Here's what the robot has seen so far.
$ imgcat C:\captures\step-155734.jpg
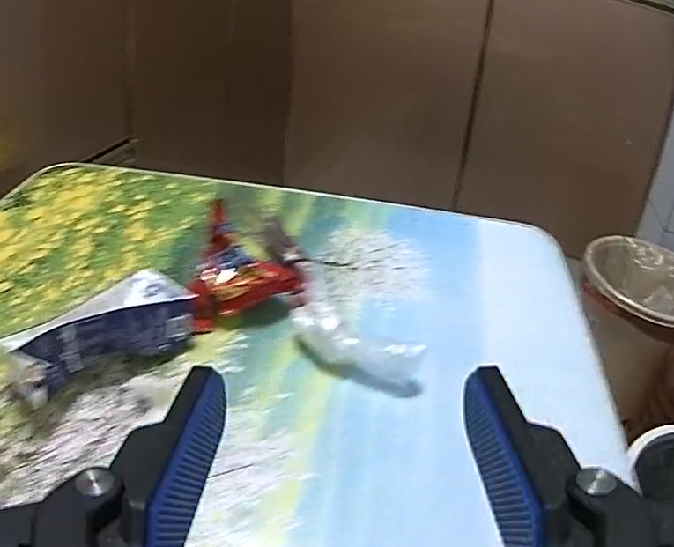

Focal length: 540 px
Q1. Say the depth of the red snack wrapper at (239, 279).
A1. about 37.2 cm

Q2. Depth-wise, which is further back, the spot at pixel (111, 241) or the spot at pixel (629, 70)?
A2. the spot at pixel (629, 70)

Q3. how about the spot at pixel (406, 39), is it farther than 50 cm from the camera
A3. yep

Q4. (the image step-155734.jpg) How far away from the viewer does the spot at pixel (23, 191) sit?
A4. about 52.2 cm

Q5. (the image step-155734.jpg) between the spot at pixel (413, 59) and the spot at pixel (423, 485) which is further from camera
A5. the spot at pixel (413, 59)

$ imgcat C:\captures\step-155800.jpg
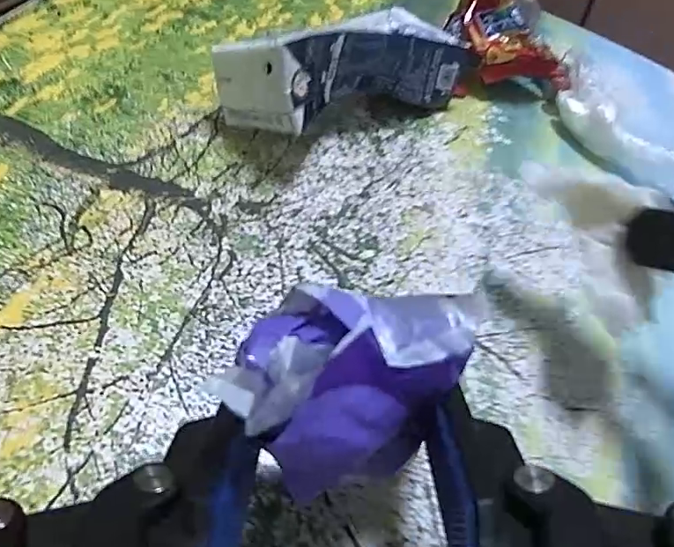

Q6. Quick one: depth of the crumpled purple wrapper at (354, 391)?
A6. about 10.2 cm

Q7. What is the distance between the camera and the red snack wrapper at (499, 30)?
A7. about 28.9 cm

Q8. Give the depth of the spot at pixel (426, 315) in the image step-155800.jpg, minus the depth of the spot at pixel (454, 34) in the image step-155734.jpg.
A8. -96.6 cm

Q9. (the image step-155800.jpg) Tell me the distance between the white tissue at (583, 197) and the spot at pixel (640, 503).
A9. about 10.7 cm

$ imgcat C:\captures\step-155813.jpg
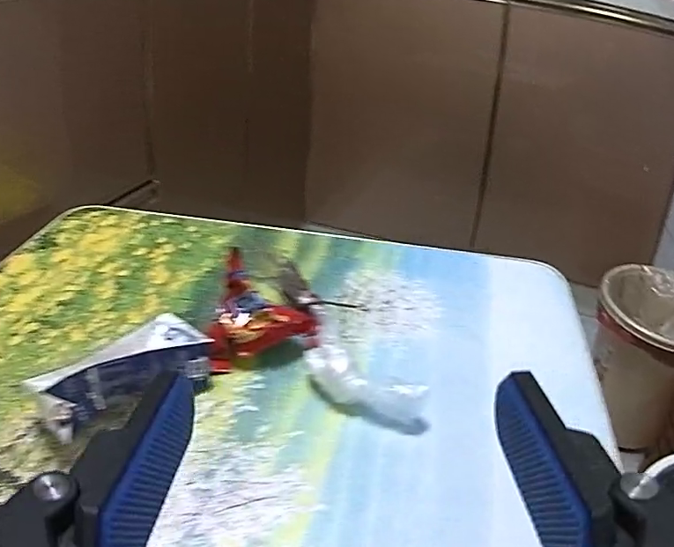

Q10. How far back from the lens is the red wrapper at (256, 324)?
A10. about 39.3 cm

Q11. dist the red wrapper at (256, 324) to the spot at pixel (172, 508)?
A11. about 15.1 cm

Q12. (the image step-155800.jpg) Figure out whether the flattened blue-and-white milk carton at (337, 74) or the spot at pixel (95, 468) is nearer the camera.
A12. the spot at pixel (95, 468)

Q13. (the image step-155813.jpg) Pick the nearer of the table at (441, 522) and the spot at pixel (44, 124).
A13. the table at (441, 522)

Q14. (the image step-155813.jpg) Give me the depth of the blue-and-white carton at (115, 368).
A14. about 32.7 cm

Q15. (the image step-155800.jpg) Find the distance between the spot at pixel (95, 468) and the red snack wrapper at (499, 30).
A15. about 30.1 cm

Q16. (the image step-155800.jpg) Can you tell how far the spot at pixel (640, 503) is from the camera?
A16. about 15.2 cm

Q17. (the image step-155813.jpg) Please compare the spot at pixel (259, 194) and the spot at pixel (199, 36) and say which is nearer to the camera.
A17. the spot at pixel (199, 36)

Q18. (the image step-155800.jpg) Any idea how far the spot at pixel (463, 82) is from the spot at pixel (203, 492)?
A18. about 29.4 cm

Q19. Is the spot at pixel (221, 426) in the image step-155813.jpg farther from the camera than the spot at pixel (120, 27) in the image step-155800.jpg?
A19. yep

